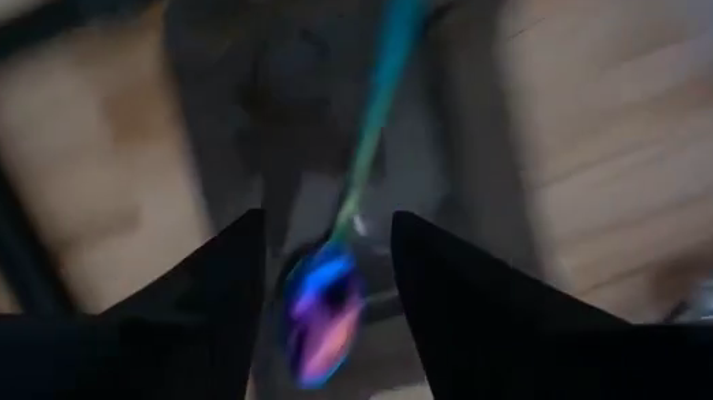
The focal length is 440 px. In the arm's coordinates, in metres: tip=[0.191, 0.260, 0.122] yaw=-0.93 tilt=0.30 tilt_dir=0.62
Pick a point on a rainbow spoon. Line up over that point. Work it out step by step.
Rainbow spoon: pixel (323, 290)
Going straight down, the gripper lands at: (314, 180)
Offset right in the picture: about 0.004 m
Offset up in the picture: about -0.059 m
Picture right, in the arm's axes = (cos(yaw), sin(yaw)) = (cos(-0.93), sin(-0.93)) = (0.598, -0.802)
Picture up, in the arm's axes = (-sin(yaw), cos(yaw)) = (0.802, 0.598)
Move = offset right * picture right + offset up * picture up = 0.004 * (0.598, -0.802) + (-0.059) * (0.802, 0.598) = (-0.045, -0.038) m
New position = tip + move = (0.191, 0.260) + (-0.045, -0.038) = (0.146, 0.222) m
Length of the move = sqrt((-0.045)^2 + (-0.038)^2) = 0.059 m
Lined up to begin with (within 0.02 m)? 0.059 >= 0.02, so no
